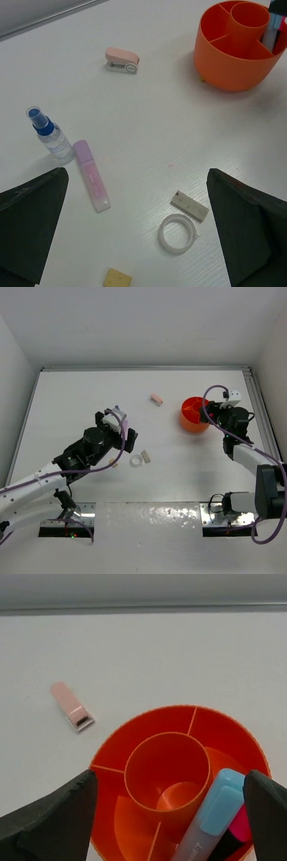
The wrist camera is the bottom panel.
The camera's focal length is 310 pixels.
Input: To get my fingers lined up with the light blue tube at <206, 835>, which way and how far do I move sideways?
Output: Right by 0.9 inches
